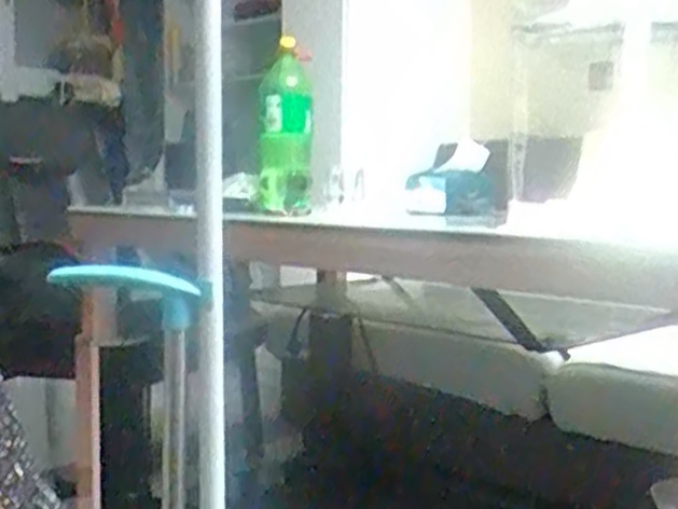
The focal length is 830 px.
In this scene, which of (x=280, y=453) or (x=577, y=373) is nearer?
(x=577, y=373)

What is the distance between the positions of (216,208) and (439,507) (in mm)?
1786

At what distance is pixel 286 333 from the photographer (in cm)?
226.4

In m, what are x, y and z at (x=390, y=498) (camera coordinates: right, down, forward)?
(0.145, 0.682, 2.308)

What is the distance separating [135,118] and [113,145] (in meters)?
0.03

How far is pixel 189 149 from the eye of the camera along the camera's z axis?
65.9 cm

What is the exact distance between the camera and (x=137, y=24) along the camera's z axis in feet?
2.16

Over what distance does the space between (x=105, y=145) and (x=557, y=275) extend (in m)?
0.48

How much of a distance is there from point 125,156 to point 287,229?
52.0 cm

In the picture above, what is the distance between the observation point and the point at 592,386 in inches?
71.61

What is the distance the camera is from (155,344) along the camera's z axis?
25.97 inches

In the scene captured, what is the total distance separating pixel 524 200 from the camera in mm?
1047

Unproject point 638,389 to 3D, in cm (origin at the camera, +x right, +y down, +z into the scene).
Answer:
(63.5, 28.7, 173.5)

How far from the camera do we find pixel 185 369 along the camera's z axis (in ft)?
2.15

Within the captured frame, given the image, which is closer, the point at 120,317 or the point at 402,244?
the point at 120,317

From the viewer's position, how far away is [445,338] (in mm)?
1998

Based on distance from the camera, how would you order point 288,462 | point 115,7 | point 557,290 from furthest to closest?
point 288,462
point 557,290
point 115,7

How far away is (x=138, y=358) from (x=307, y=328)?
1.52m

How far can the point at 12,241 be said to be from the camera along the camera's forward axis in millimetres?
729

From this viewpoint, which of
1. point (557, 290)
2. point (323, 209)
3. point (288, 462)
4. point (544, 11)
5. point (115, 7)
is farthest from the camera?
point (288, 462)

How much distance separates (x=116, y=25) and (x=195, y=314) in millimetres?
239

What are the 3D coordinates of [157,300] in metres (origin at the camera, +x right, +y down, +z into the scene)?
(-0.140, 0.036, 0.646)

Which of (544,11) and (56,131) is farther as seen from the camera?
(544,11)
